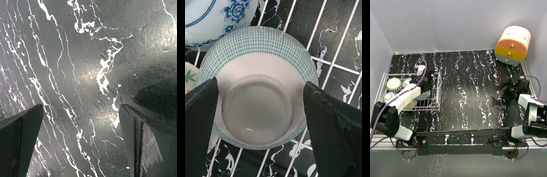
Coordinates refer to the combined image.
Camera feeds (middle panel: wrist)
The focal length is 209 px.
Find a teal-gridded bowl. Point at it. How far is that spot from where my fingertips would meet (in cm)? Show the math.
Where the fingertips would meet: pixel (259, 85), depth ~ 14.9 cm
Teal-gridded bowl: pixel (255, 50), depth ~ 14.8 cm
Ahead = object depth - fingertip depth = 14.8 - 14.9 = -0.1 cm
Right of the fingertips ~ -0.3 cm
Down from the fingertips ~ -2.5 cm
Distance = sqrt(ahead**2 + right**2 + down**2) = sqrt((-0.1)**2 + (-0.3)**2 + (-2.5)**2) = 2.5 cm
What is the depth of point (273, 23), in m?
0.243
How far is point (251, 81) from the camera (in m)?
0.135
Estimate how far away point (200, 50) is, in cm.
20.7
